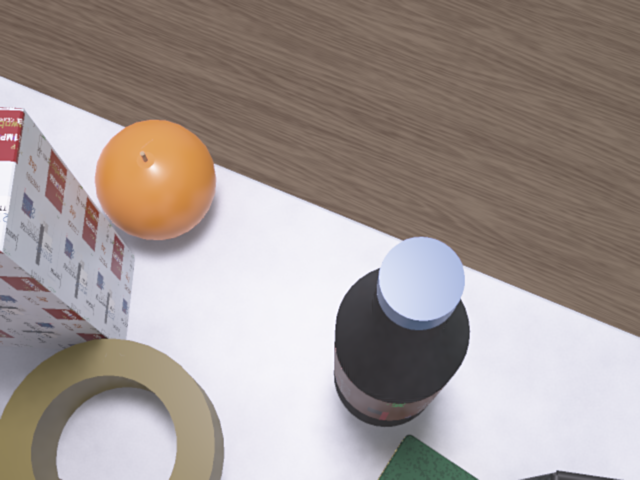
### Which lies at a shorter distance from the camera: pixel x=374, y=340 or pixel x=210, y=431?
Of the two, pixel x=374, y=340 and pixel x=210, y=431, the one nearest the camera is pixel x=374, y=340.

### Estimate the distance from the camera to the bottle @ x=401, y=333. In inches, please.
Along the camera's viewing axis, the bottle @ x=401, y=333 is 13.9 inches out.

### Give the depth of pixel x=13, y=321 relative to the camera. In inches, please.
Pixel x=13, y=321 has a depth from the camera of 18.9 inches.

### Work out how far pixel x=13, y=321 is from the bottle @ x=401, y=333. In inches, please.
A straight line from pixel x=13, y=321 to the bottle @ x=401, y=333 would be 8.8 inches long.

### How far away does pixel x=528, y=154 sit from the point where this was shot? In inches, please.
From where the picture was taken, pixel x=528, y=154 is about 61.7 inches away.

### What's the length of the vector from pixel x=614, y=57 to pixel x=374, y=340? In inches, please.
The distance separating pixel x=614, y=57 and pixel x=374, y=340 is roughly 53.9 inches.

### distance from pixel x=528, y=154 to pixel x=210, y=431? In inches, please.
The vector from pixel x=528, y=154 to pixel x=210, y=431 has a length of 46.1 inches.

